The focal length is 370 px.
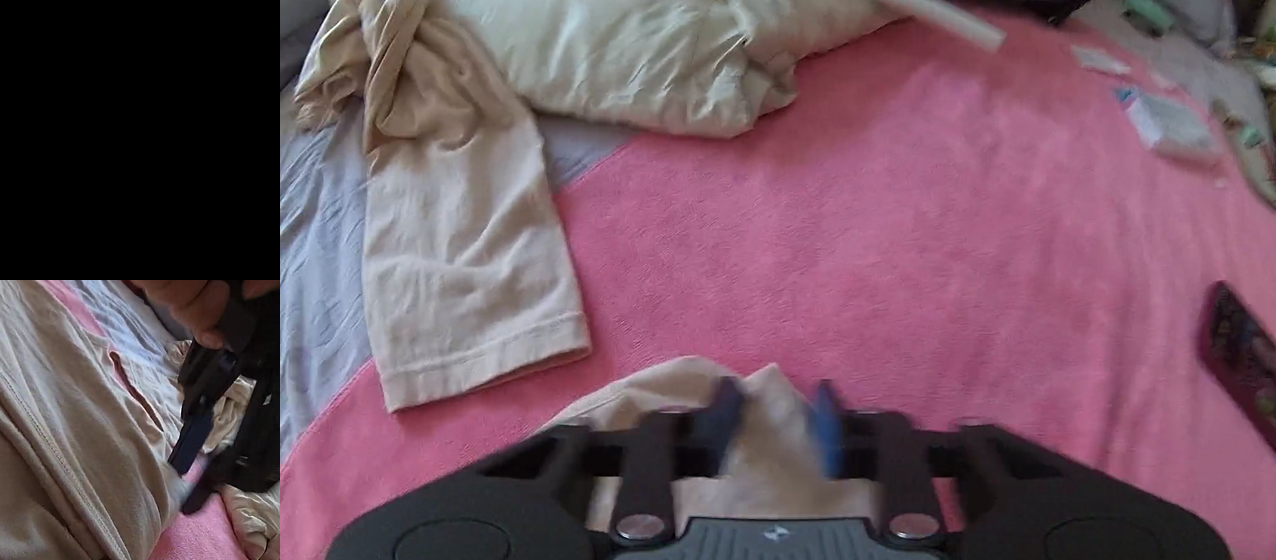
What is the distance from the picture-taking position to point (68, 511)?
132mm

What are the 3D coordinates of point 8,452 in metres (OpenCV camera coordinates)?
(-0.050, 0.011, 0.132)

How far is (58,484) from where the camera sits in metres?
0.133

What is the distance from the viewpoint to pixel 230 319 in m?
0.187

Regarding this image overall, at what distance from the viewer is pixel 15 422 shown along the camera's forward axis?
13.8 centimetres

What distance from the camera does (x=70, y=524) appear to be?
13.1 centimetres

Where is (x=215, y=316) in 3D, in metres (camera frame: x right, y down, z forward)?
(0.039, -0.056, 0.187)

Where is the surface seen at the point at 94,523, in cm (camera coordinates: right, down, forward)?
(-1.7, 3.8, 13.1)

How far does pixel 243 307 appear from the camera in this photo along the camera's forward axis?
0.601 ft

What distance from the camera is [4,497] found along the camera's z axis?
4.71 inches

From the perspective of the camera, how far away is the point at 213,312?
0.606ft

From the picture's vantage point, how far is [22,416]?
138mm

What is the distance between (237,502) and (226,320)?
0.245 meters
